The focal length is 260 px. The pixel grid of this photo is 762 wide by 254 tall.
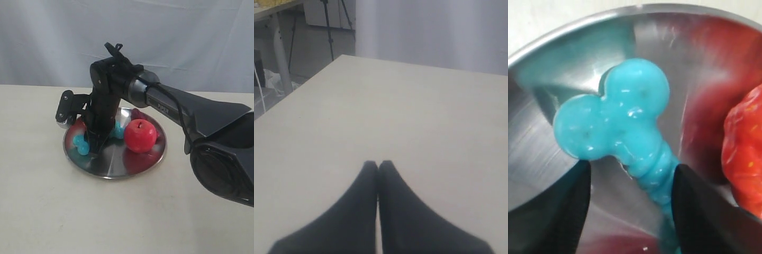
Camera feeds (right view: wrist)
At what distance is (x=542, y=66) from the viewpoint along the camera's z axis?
0.12 m

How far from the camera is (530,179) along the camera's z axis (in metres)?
0.13

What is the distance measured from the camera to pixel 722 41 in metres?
0.14

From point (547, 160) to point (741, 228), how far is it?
0.09 metres

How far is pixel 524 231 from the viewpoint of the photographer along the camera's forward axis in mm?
61

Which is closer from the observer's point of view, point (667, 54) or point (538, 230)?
point (538, 230)

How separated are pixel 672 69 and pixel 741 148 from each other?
5.2 cm

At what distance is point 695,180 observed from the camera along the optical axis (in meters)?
0.10

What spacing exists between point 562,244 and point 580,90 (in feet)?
0.23

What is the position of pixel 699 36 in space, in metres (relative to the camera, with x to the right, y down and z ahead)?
(0.034, -0.048, 0.137)

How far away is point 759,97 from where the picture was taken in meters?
0.12

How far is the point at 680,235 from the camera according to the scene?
4.18 inches

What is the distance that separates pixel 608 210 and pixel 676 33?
0.10m

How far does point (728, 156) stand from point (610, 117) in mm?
60

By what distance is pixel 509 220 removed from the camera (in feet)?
0.22

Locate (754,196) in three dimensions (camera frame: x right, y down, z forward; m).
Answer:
(0.051, 0.030, 0.117)

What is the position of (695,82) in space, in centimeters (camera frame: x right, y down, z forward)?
(3.3, -2.4, 14.3)

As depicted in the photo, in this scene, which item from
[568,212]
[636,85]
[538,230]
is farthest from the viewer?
[636,85]

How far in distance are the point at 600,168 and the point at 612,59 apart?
0.06m

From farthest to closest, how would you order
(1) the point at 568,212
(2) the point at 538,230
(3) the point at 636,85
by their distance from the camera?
1. (3) the point at 636,85
2. (1) the point at 568,212
3. (2) the point at 538,230

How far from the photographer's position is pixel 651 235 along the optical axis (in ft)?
0.51

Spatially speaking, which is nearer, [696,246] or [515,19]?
[696,246]

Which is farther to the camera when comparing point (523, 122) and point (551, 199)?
point (523, 122)
